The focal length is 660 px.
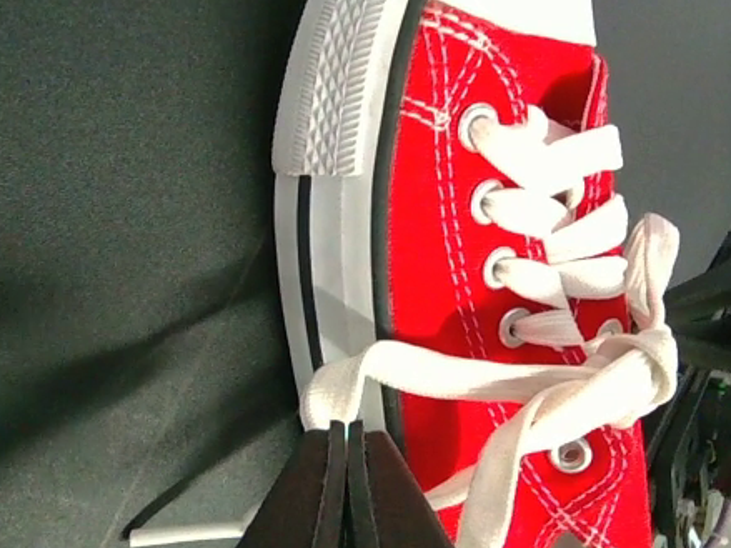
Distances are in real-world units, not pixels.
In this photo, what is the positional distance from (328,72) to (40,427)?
0.08 m

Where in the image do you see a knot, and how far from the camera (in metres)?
(630,367), 0.139 metres

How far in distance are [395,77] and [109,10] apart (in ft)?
0.17

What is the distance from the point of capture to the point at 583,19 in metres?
0.15

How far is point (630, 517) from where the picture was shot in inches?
6.52

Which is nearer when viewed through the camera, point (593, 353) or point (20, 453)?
point (20, 453)

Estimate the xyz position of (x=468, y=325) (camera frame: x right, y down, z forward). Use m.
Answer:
(0.022, 0.011, 0.145)

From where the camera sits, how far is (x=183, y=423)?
0.403 feet

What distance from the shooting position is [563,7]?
14.5 centimetres

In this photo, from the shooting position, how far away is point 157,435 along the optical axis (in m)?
0.12

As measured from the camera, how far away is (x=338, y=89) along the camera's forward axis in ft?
0.40

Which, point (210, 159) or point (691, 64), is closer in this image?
point (210, 159)

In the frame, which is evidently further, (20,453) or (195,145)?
(195,145)

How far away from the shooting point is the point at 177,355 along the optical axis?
0.12 meters

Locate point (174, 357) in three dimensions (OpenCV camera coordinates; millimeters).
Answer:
(-35, 15, 120)

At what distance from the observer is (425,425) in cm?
13.6

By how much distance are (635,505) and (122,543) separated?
0.12 metres

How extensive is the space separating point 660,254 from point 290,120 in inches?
3.67
